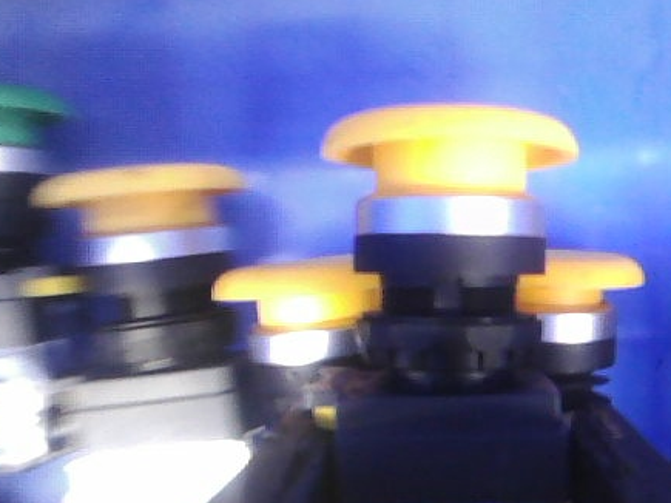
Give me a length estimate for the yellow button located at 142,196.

39 millimetres.

